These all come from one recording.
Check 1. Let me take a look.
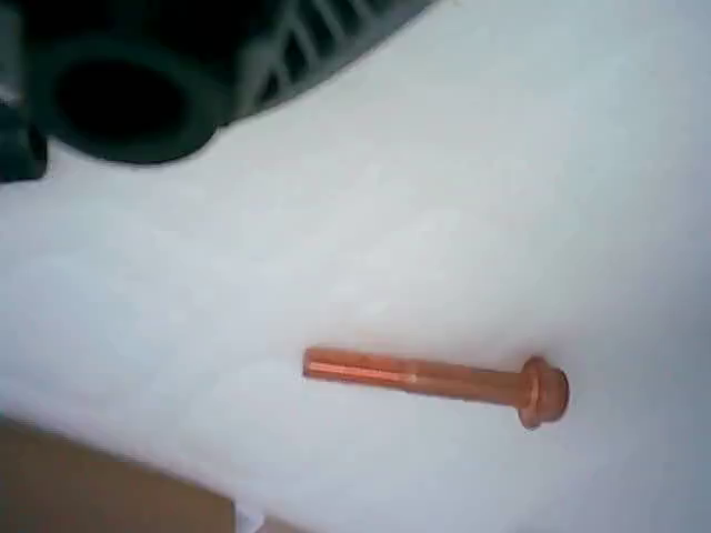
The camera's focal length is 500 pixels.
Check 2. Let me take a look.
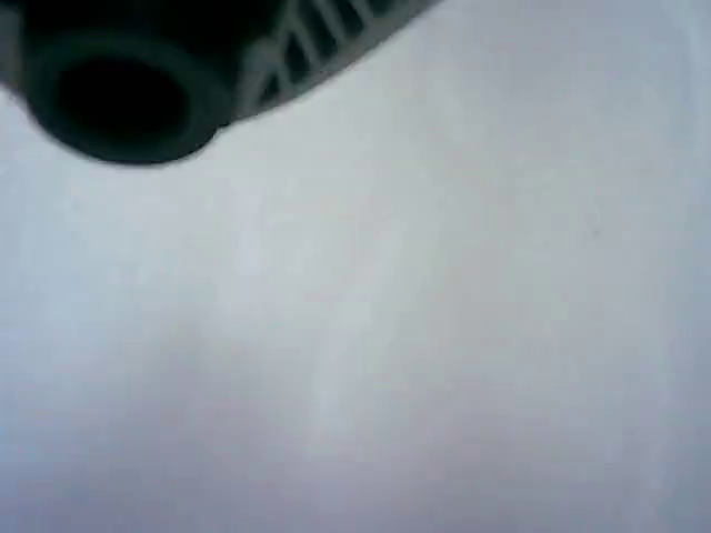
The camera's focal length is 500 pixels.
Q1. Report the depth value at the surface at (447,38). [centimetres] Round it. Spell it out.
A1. Sixteen centimetres

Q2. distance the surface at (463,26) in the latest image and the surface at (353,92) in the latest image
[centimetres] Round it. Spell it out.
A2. Four centimetres

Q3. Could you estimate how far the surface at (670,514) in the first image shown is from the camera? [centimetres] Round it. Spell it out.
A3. Eighteen centimetres

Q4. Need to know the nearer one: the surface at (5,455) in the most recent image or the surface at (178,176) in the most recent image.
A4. The surface at (178,176) in the most recent image

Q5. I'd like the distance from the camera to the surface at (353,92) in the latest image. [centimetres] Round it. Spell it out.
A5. Seventeen centimetres

